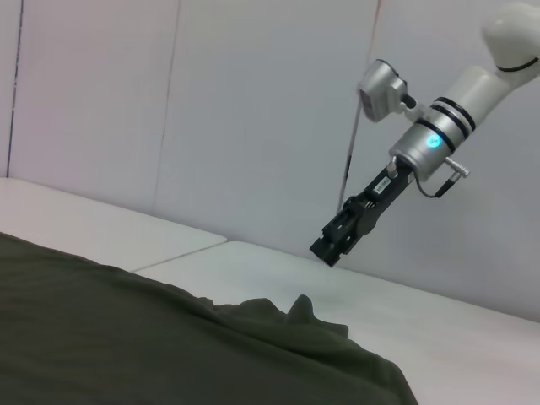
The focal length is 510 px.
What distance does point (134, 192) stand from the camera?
1.039m

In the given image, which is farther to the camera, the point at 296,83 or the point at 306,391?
the point at 296,83

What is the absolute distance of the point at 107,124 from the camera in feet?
3.423

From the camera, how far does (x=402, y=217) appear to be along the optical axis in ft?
2.758

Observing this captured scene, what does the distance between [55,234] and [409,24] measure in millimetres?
638

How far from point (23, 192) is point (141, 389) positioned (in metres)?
0.742

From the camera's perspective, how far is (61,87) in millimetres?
1069

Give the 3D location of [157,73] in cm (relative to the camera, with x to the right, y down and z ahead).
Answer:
(-20.5, -25.3, 99.2)

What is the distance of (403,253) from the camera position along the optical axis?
84.5 cm

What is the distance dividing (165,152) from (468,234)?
1.861 ft

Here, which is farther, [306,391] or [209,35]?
[209,35]

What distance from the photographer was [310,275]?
0.816 meters

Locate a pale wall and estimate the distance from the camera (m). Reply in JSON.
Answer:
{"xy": [212, 126], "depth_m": 0.962}

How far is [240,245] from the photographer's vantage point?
93.1cm

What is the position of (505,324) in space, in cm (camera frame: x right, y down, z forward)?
(33.9, 16.7, 73.0)

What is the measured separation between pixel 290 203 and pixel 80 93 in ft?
1.631

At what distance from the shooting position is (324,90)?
2.870ft

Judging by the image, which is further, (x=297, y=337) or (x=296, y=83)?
(x=296, y=83)
